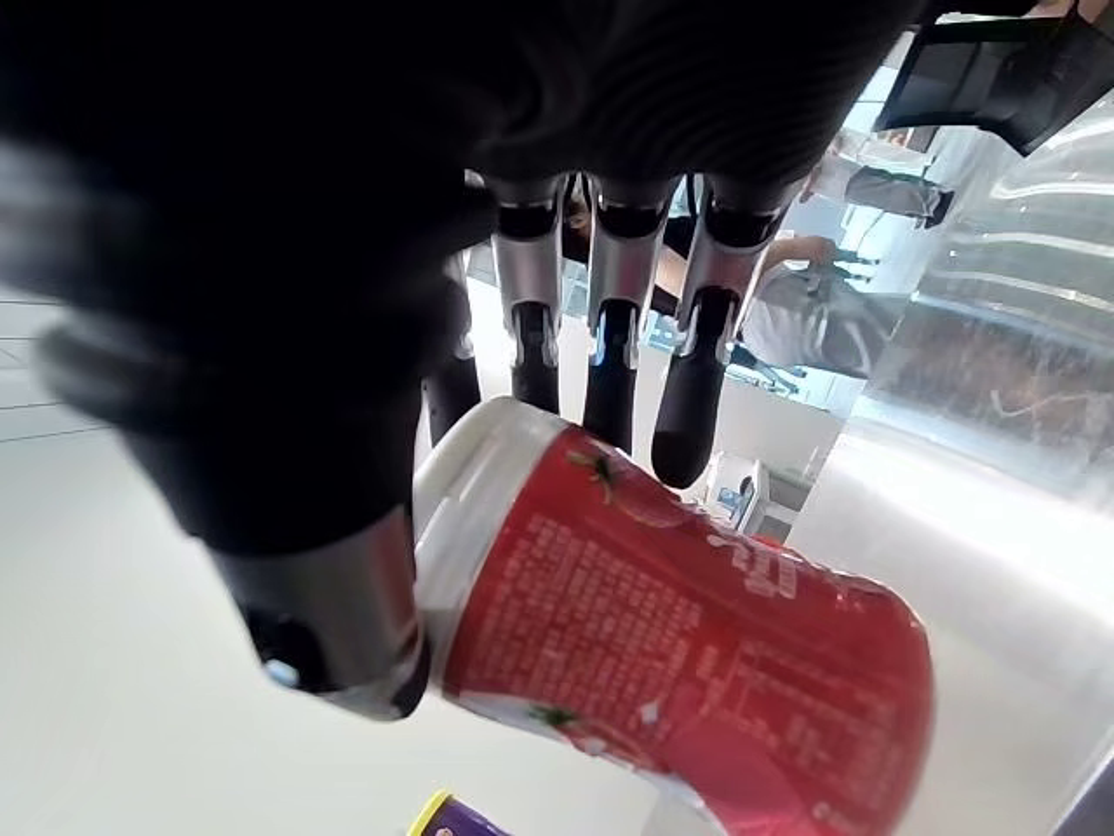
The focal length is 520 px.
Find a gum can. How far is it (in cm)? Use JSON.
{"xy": [697, 647], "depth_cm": 9.1}
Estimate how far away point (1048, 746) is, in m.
0.20
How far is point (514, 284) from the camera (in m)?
0.14
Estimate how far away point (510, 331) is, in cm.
15.2
